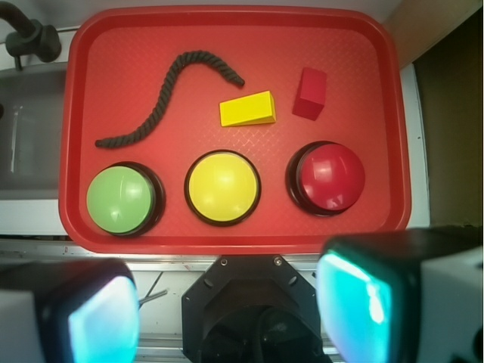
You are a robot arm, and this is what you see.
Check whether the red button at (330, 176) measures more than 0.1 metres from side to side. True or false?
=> false
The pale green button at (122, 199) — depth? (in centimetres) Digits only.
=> 25.9
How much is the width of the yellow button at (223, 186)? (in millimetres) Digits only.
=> 81
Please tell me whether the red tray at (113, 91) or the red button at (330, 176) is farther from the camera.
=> red tray
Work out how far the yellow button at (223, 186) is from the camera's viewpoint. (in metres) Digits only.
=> 0.263
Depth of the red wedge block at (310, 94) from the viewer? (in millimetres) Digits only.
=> 291
